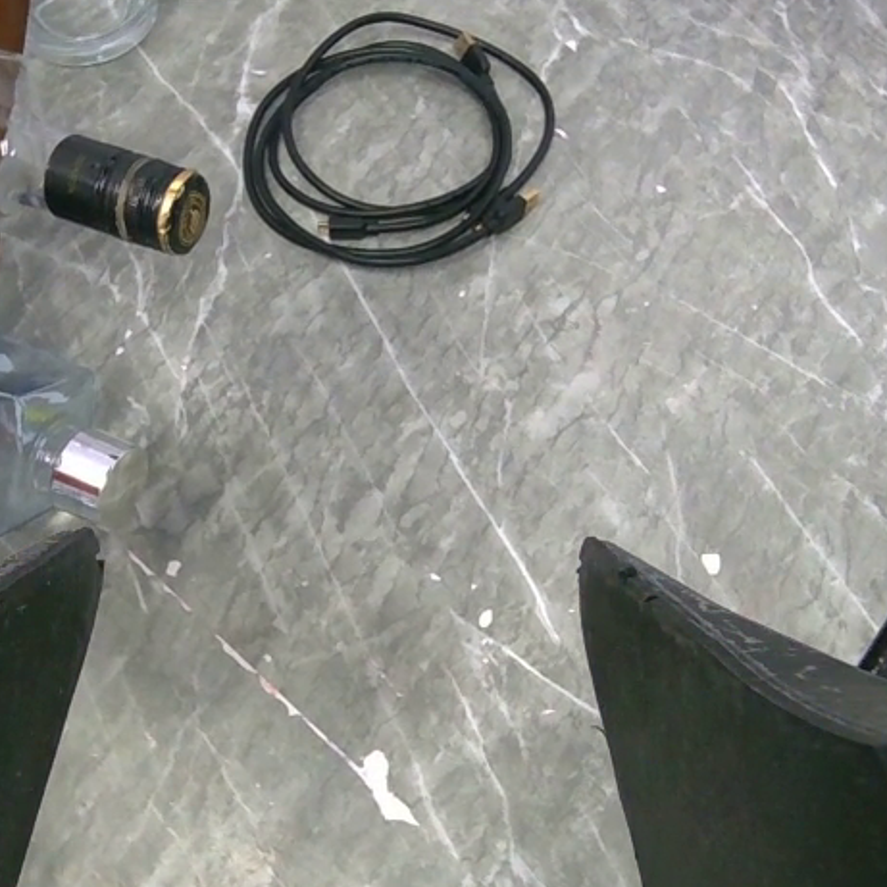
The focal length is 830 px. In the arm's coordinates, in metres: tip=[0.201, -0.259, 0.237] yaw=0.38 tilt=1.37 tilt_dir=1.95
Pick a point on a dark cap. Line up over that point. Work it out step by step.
Dark cap: at (116, 191)
Where the gripper would land: (359, 743)
Gap right in the image ≈ -0.078 m
Gap up in the image ≈ 0.146 m
Image right, in the arm's axes = (cos(yaw), sin(yaw)) = (cos(0.38), sin(0.38)) = (0.929, 0.371)
Image up, in the arm's axes = (-sin(yaw), cos(yaw)) = (-0.371, 0.929)
Move = gap right * image right + gap up * image up = -0.078 * (0.929, 0.371) + 0.146 * (-0.371, 0.929) = (-0.127, 0.107) m
Goal = tip + move = (0.201, -0.259) + (-0.127, 0.107) = (0.074, -0.152) m
Length of the move = sqrt((-0.127)^2 + 0.107^2) = 0.166 m
Lined up before moving (within 0.02 m)? 0.166 >= 0.02, so no
